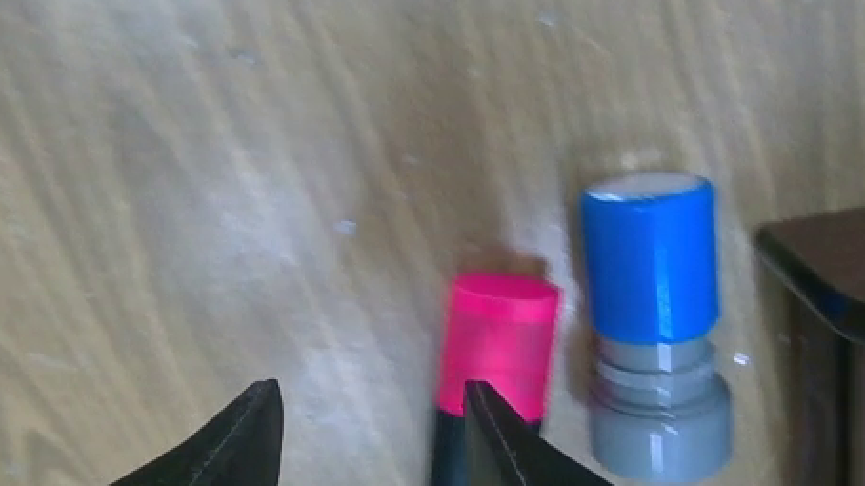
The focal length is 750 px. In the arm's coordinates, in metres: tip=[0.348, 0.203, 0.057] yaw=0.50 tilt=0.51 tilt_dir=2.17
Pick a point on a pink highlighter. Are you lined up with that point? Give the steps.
Pink highlighter: pixel (502, 315)
Where the gripper would land: (384, 316)
Error right in the image: about 0.028 m
Error up in the image: about 0.007 m
Image right, in the arm's axes = (cos(yaw), sin(yaw)) = (cos(0.50), sin(0.50)) = (0.878, 0.479)
Image up, in the arm's axes = (-sin(yaw), cos(yaw)) = (-0.479, 0.878)
Move = error right * image right + error up * image up = 0.028 * (0.878, 0.479) + 0.007 * (-0.479, 0.878) = (0.021, 0.020) m
New position = tip + move = (0.348, 0.203) + (0.021, 0.020) = (0.369, 0.223) m
Length of the move = sqrt(0.021^2 + 0.020^2) = 0.029 m
Lined up (within 0.02 m)? 0.029 >= 0.02, so no
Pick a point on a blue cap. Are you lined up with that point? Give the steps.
Blue cap: pixel (650, 223)
Where the gripper would land: (384, 316)
Error right in the image: about 0.056 m
Error up in the image: about 0.032 m
Image right, in the arm's axes = (cos(yaw), sin(yaw)) = (cos(0.50), sin(0.50)) = (0.878, 0.479)
Image up, in the arm's axes = (-sin(yaw), cos(yaw)) = (-0.479, 0.878)
Move = error right * image right + error up * image up = 0.056 * (0.878, 0.479) + 0.032 * (-0.479, 0.878) = (0.034, 0.055) m
New position = tip + move = (0.348, 0.203) + (0.034, 0.055) = (0.382, 0.258) m
Length of the move = sqrt(0.034^2 + 0.055^2) = 0.065 m
Lined up (within 0.02 m)? 0.065 >= 0.02, so no
